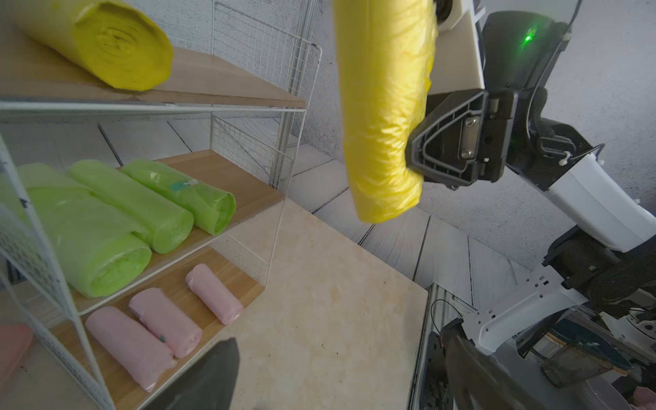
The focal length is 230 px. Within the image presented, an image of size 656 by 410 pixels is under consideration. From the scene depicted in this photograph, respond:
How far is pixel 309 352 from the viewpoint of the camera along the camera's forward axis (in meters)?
0.481

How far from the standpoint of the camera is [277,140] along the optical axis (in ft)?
2.792

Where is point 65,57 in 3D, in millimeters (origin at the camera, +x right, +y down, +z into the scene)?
(-189, -104, 161)

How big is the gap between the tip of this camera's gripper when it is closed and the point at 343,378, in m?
0.451

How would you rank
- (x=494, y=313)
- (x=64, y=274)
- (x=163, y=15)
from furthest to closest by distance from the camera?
(x=163, y=15) > (x=494, y=313) > (x=64, y=274)

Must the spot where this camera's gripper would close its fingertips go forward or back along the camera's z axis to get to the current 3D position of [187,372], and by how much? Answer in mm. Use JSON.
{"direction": "back", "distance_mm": 24}

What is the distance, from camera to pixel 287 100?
311 millimetres

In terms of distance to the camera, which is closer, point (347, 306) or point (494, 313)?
point (494, 313)

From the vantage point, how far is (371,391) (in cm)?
46.8

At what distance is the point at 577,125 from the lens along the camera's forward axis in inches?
20.79

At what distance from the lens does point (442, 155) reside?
175mm

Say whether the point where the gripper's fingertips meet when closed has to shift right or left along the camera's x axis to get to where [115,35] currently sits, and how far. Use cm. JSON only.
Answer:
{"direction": "left", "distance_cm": 13.7}

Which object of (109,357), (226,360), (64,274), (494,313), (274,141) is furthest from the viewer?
(274,141)

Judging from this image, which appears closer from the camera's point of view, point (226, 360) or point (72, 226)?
point (226, 360)

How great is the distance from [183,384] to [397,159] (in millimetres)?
133

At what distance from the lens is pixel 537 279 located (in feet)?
1.296

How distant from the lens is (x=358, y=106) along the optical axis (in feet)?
0.422

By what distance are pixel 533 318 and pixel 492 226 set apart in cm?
35.2

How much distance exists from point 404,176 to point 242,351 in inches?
17.83

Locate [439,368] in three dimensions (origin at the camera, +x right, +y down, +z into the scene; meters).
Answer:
(0.245, 0.334, 0.545)

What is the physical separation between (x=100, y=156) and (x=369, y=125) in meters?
0.567

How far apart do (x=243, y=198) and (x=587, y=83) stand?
2.465ft

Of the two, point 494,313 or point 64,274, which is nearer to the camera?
point 64,274

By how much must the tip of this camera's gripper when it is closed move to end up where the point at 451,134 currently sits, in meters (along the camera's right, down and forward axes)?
(0.084, -0.108, 0.074)

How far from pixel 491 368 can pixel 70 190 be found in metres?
0.328

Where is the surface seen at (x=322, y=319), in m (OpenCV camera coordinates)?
(-0.034, 0.229, 0.549)

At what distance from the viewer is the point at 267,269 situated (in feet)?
1.957
